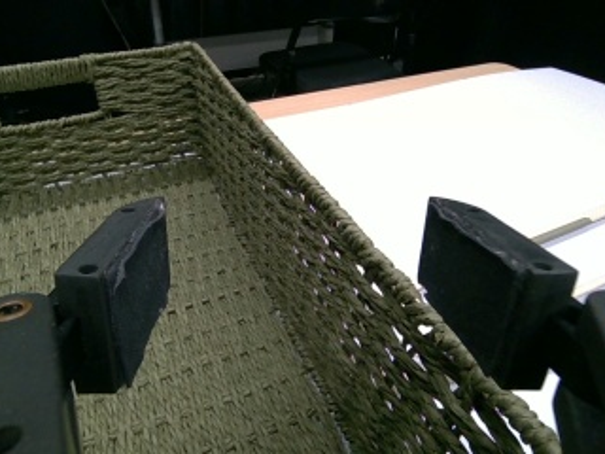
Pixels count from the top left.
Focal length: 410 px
> Need to know how much deeper the handle cut-out at x=44, y=101 is than the basket wall at x=314, y=246.
Roughly 1280mm.
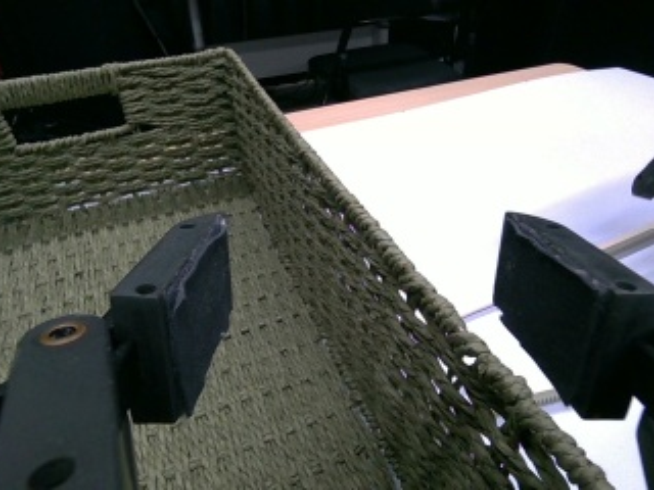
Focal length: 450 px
> Need to know how much deeper the spot at x=227, y=376 is than the green woven basket at x=354, y=231.
Roughly 63mm.
